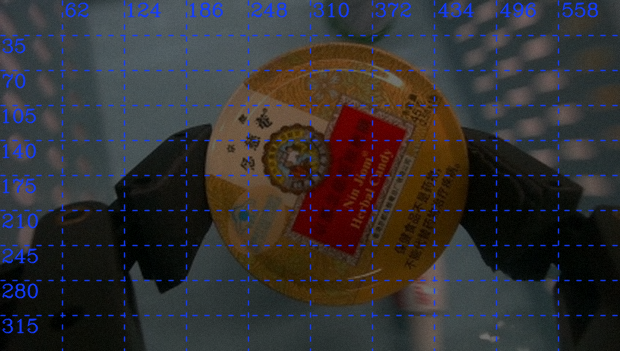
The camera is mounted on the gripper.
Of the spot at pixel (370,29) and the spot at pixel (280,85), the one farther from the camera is the spot at pixel (370,29).
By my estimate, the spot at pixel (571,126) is 125 mm from the camera.
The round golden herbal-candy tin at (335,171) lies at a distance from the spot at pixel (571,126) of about 111 mm.
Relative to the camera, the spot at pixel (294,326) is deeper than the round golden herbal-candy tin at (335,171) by 75 mm.
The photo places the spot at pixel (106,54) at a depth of 164 mm.
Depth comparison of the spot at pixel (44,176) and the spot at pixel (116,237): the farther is the spot at pixel (44,176).
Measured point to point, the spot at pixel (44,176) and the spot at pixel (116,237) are 83 mm apart.
